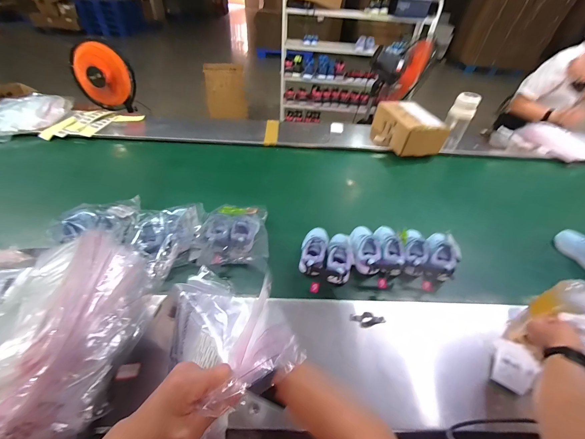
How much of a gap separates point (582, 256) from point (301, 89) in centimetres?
204.3

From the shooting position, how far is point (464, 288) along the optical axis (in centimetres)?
102.8

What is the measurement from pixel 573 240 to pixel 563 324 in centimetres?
50.1

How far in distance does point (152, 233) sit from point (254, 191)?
602 mm

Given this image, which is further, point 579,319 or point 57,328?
point 579,319

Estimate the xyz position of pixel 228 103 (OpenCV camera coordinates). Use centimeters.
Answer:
(-61.0, -110.2, 245.1)

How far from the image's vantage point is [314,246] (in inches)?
27.02

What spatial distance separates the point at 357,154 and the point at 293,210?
1.328 feet

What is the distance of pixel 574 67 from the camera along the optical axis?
1.318 metres

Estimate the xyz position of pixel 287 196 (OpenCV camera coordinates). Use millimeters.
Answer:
(-25, -113, 1270)

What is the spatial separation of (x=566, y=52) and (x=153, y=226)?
196.3cm

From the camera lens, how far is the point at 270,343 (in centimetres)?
30.7

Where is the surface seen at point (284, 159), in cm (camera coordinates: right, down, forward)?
(-3.8, -27.9, 119.7)

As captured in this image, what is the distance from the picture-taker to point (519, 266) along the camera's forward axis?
88.9 cm

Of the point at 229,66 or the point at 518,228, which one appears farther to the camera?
the point at 229,66

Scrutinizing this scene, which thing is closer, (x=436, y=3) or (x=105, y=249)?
(x=105, y=249)

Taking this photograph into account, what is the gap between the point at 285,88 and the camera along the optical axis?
222.5 centimetres

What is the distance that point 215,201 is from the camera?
118.5 centimetres

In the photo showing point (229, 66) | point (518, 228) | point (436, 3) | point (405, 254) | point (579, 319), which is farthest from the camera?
point (229, 66)

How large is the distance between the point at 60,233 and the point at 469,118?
150.8 cm

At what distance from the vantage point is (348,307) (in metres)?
0.589

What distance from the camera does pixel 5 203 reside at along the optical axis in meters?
0.830

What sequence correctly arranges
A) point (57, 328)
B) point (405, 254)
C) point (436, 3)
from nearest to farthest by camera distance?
point (57, 328) < point (405, 254) < point (436, 3)
